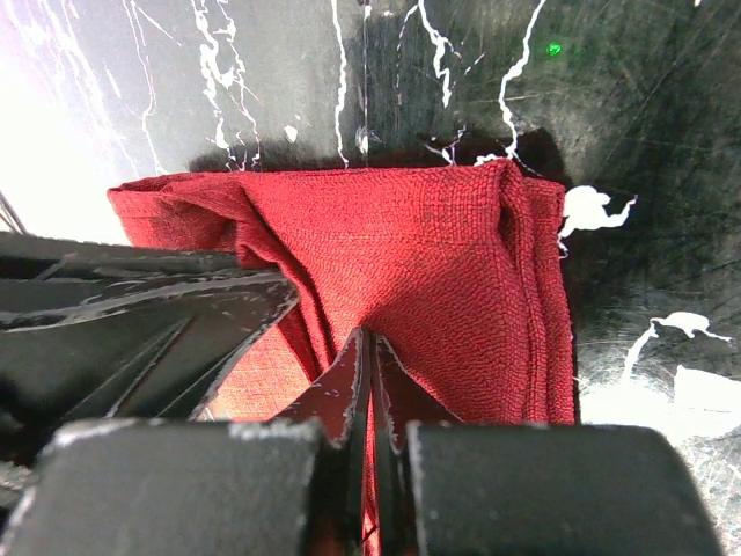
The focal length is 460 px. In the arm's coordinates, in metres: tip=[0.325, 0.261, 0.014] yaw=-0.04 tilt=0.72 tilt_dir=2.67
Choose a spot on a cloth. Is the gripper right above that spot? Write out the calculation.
Cloth: pixel (435, 257)
Spot straight below the gripper: (379, 333)
Offset right in the picture ≈ 0.027 m
Offset up in the picture ≈ 0.046 m
Picture right, in the arm's axes = (cos(yaw), sin(yaw)) = (cos(-0.04), sin(-0.04)) = (0.999, -0.040)
Picture up, in the arm's axes = (-sin(yaw), cos(yaw)) = (0.040, 0.999)
Move = offset right × picture right + offset up × picture up = 0.027 × (0.999, -0.040) + 0.046 × (0.040, 0.999) = (0.029, 0.045) m
Goal = tip + move = (0.325, 0.261) + (0.029, 0.045) = (0.354, 0.306) m
Length of the move = √(0.029² + 0.045²) = 0.054 m
Lined up (within 0.02 m)? 0.054 ≥ 0.02, so no
